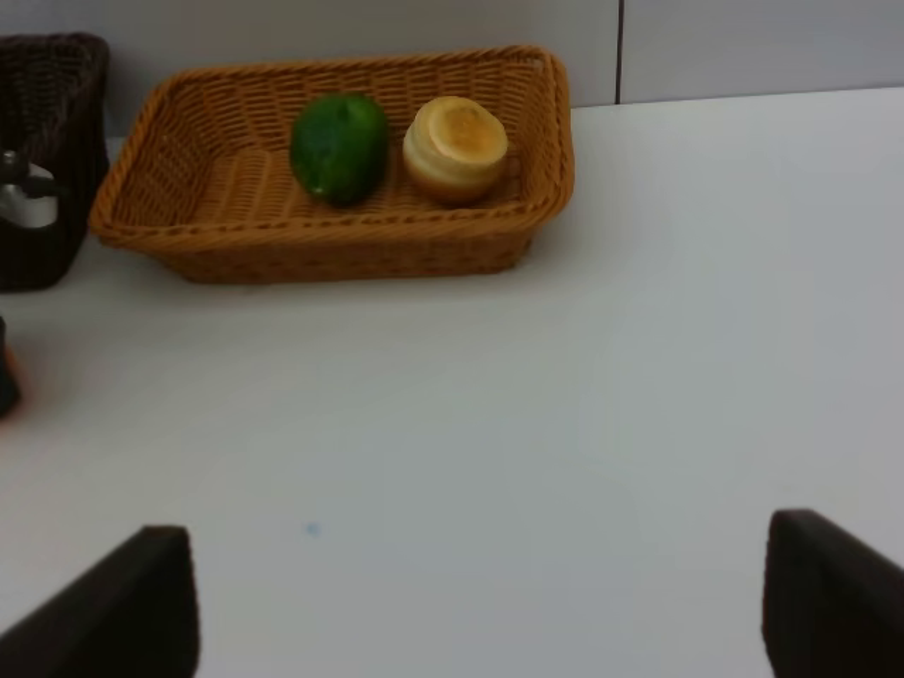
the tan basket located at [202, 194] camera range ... 62 centimetres
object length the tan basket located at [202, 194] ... 29 centimetres
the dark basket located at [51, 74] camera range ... 62 centimetres
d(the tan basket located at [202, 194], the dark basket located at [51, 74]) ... 14 centimetres
